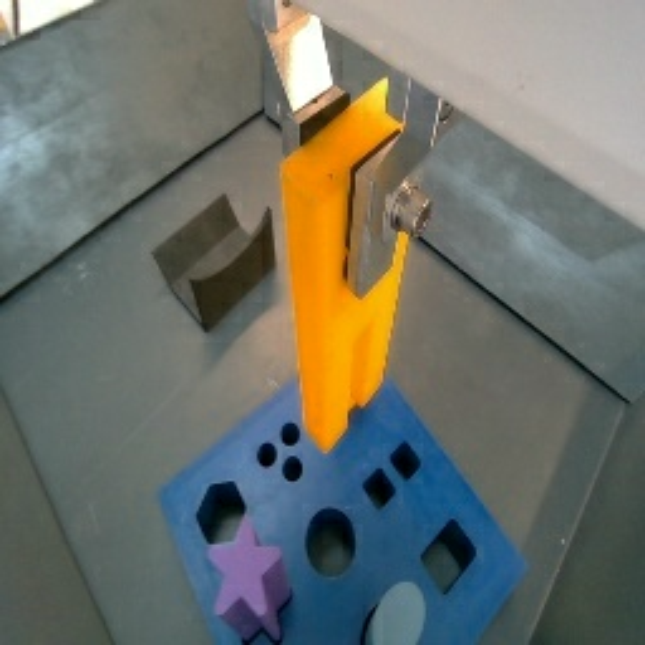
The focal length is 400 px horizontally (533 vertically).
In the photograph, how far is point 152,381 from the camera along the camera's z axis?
462mm

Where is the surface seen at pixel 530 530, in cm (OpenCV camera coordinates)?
(21.0, 15.0, 38.1)

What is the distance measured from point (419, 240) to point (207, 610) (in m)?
0.431

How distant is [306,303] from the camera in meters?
0.152

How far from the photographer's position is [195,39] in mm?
646

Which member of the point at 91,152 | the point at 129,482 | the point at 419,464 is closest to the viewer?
the point at 419,464

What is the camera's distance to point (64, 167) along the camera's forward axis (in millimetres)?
546

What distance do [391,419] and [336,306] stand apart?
0.253 m

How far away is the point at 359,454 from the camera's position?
367mm

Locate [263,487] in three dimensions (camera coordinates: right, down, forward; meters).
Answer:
(-0.047, 0.110, 0.354)

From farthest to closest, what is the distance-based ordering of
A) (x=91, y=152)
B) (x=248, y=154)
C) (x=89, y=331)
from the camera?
(x=248, y=154) → (x=91, y=152) → (x=89, y=331)

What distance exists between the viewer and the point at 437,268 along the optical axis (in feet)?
1.761

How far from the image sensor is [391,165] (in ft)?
0.359

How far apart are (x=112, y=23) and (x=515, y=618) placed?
0.756 metres

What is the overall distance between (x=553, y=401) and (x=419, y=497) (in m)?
0.207

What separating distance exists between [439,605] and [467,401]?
0.607 ft

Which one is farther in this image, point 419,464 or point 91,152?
point 91,152

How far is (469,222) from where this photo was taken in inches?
20.57

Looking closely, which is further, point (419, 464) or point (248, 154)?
point (248, 154)

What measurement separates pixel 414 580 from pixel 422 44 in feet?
1.051

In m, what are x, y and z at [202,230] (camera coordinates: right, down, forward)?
(-0.154, -0.097, 0.539)

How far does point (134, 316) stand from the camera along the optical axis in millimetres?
505

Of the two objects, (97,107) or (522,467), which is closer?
(522,467)
